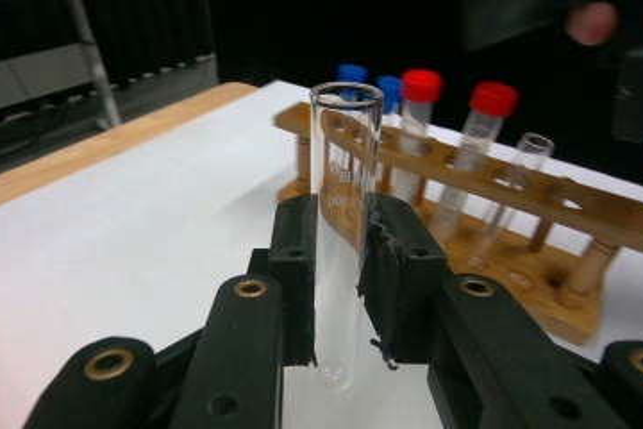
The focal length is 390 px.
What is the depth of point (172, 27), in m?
2.181
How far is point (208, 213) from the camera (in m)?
0.335
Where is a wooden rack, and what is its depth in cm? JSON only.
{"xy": [552, 277], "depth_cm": 25.9}
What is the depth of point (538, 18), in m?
0.174
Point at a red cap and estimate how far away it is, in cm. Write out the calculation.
Pixel: (493, 99)
Endpoints: (474, 90), (513, 107)
Apparent size = √((513 − 474)² + (107 − 90)²) = 43 px
Physical size ≈ 2.2 cm
Distance from the camera = focal length × physical size ÷ apparent size = 390 × 2.2 ÷ 43 = 20.0 cm
